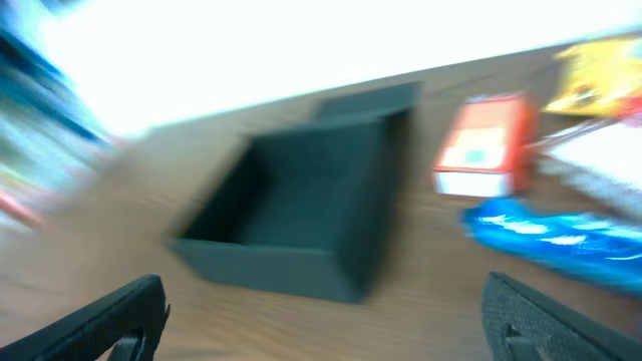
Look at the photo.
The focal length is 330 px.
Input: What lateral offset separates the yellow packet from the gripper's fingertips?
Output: 297 mm to the right.
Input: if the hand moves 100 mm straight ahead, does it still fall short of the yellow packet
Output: Yep.
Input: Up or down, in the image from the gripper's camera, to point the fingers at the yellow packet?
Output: Up.
